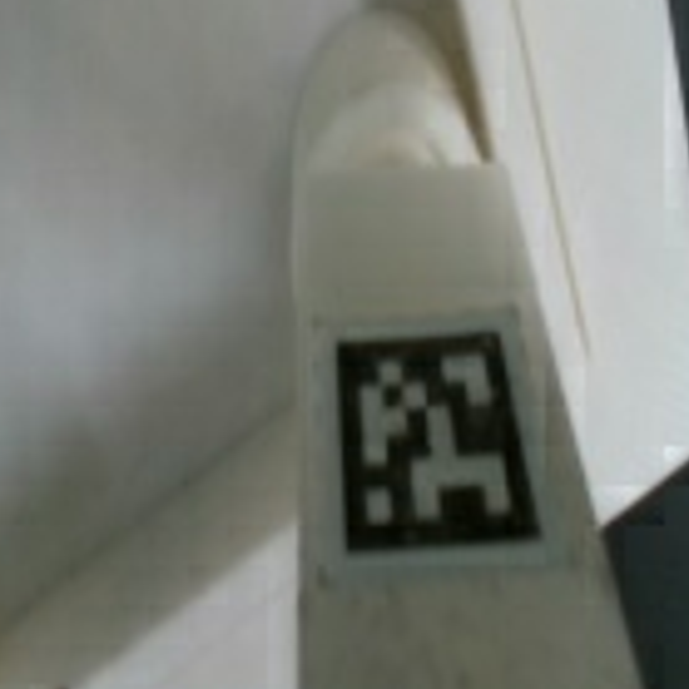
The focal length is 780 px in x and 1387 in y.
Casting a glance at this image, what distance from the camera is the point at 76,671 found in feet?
0.516

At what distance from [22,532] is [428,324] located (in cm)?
10.7

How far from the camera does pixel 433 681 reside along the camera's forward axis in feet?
0.238

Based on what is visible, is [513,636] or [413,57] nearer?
[513,636]

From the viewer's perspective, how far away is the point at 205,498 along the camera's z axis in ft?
0.535

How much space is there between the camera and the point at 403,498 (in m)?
0.084

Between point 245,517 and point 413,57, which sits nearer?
point 413,57

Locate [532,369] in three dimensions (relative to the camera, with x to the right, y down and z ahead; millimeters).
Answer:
(23, 2, 93)

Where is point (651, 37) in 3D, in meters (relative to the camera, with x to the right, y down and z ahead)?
(0.047, -0.027, 0.121)

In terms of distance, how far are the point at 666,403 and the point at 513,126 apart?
0.042 metres

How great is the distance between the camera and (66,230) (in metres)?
0.151

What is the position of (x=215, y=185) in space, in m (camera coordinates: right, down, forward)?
(-0.025, -0.017, 0.150)

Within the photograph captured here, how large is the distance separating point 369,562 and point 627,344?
0.240 ft

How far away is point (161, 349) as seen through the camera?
6.19 inches

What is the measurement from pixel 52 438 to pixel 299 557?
9.8 cm

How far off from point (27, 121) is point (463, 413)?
0.311ft

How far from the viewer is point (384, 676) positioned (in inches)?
2.87

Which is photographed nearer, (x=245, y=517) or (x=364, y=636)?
(x=364, y=636)

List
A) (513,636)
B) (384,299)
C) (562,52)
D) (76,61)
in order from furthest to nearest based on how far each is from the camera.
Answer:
(76,61)
(562,52)
(384,299)
(513,636)

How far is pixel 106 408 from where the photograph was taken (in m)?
0.160

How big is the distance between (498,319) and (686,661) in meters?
0.124

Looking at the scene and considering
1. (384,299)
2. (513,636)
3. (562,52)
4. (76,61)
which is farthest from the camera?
(76,61)

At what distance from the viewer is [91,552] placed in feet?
0.559
